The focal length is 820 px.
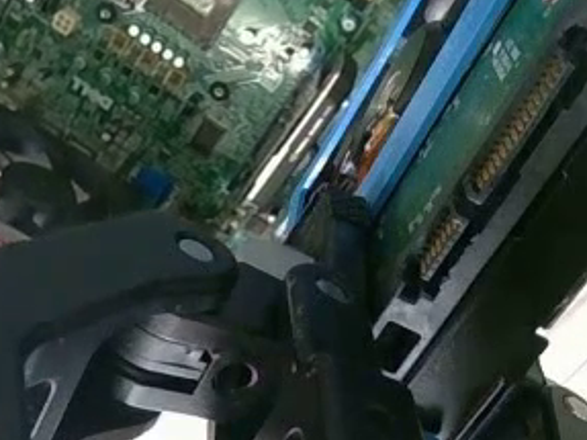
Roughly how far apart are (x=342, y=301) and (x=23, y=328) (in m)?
0.046

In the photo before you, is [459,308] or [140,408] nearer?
[140,408]

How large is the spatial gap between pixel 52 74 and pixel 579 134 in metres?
0.432

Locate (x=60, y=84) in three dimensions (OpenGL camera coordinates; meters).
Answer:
(-0.136, 0.078, -0.500)

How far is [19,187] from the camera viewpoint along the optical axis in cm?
41.5

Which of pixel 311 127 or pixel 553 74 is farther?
pixel 311 127

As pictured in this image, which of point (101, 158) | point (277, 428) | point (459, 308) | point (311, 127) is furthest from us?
point (101, 158)

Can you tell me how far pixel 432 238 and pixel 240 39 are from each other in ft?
1.208

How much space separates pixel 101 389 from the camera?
102 mm

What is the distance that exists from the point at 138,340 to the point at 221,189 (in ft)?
1.365

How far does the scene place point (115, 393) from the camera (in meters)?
0.103

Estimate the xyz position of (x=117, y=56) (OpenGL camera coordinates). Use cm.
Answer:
(-10.0, 9.2, -48.8)

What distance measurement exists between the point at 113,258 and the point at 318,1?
38.3cm

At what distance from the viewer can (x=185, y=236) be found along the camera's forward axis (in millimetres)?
113

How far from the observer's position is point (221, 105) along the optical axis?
0.494m

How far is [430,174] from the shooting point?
135 millimetres

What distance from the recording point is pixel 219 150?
507 mm

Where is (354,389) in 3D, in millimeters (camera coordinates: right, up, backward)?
(7, -19, -90)

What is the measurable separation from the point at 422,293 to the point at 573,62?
0.133 feet

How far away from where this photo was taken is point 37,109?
0.509 metres

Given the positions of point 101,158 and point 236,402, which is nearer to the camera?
point 236,402

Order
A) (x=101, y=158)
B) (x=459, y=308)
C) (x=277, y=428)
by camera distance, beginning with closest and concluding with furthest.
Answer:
1. (x=277, y=428)
2. (x=459, y=308)
3. (x=101, y=158)

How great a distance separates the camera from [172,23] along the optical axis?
0.476m
